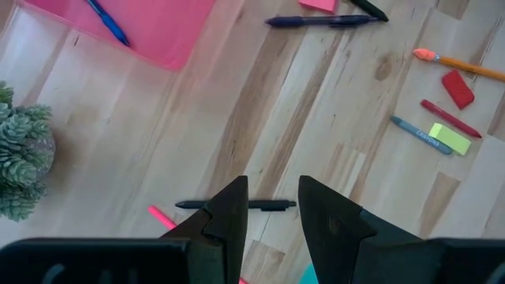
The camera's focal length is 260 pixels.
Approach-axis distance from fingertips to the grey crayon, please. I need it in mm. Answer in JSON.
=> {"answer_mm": 212}
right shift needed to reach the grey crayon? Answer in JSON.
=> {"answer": true}
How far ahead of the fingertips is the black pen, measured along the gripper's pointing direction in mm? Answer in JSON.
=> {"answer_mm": 173}
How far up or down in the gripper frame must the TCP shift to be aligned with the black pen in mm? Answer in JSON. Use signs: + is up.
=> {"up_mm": -122}
